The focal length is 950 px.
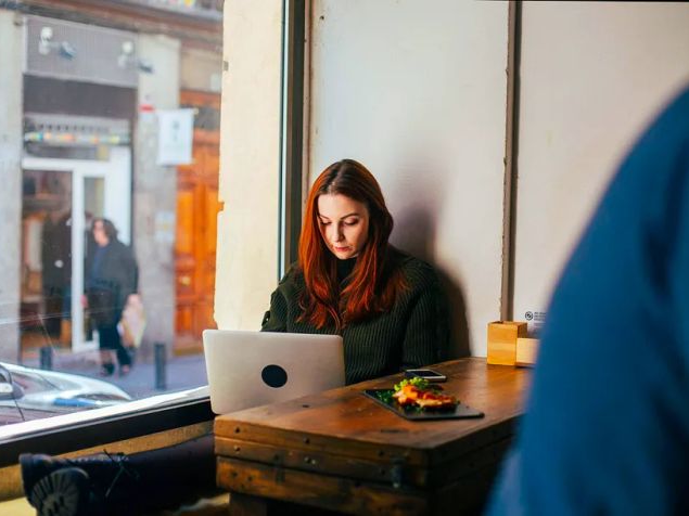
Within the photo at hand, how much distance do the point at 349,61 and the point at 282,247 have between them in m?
0.77

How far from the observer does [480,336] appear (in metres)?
3.29

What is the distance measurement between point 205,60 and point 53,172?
291cm

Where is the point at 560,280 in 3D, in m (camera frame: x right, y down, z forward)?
(0.17, 0.02, 0.75)

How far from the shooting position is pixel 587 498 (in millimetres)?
715

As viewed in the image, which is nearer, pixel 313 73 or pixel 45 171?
pixel 313 73

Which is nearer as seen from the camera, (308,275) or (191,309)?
(308,275)

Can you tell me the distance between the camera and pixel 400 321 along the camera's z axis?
3.21 metres

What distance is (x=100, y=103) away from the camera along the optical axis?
6.84 metres

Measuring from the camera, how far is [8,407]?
9.60 feet

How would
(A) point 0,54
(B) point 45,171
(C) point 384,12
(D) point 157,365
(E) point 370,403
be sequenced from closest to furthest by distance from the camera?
(E) point 370,403 < (A) point 0,54 < (C) point 384,12 < (B) point 45,171 < (D) point 157,365

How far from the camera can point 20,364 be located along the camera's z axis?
10.2 feet

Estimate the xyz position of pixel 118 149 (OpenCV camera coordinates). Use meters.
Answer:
(-1.79, -0.86, 7.52)

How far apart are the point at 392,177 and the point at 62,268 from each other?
1291 mm

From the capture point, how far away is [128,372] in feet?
20.8

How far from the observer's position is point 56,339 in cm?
368

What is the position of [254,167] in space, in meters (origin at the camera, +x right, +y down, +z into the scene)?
(-0.36, -0.36, 3.83)

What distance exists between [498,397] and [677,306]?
1856mm

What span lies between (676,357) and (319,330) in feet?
8.64

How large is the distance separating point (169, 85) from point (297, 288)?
5008 mm

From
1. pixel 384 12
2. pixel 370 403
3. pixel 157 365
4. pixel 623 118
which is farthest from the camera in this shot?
pixel 157 365

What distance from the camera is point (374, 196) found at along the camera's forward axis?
3.35 m

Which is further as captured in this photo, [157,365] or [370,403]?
[157,365]
